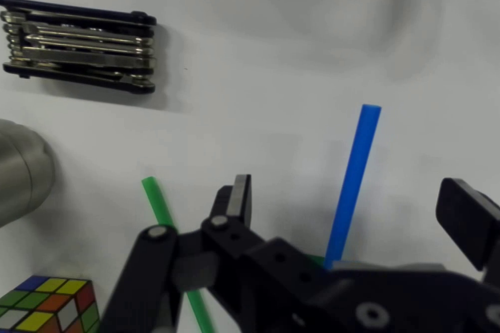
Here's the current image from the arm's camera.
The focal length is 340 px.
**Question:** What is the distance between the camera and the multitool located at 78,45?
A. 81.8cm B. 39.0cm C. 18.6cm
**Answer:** C.

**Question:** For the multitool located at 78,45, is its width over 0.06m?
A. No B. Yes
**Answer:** A.

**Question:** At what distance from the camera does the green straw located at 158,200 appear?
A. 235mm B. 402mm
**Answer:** A.

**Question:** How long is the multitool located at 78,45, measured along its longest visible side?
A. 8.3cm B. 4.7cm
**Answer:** A.

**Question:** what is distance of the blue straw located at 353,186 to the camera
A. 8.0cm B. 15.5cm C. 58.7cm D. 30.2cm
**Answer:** B.

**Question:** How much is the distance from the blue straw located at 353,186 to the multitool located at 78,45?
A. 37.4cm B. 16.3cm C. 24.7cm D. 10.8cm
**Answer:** B.

